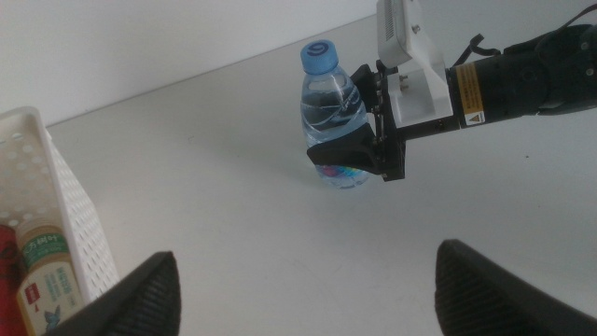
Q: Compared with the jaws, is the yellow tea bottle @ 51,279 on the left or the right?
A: Left
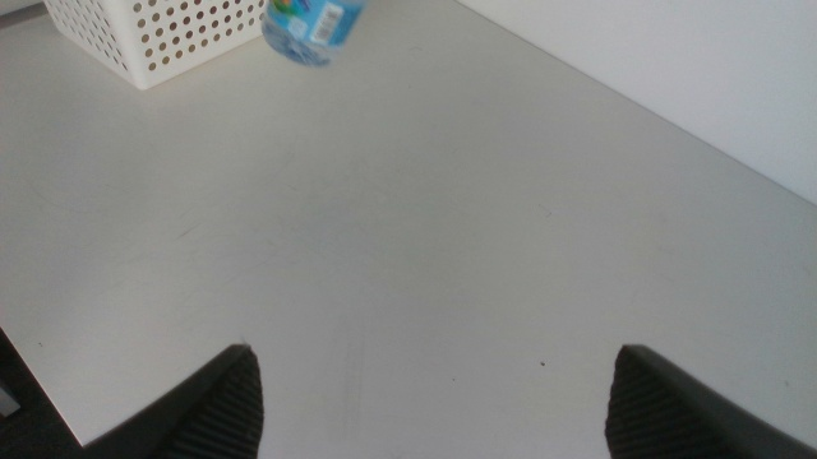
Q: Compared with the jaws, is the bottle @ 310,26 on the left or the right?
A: Left
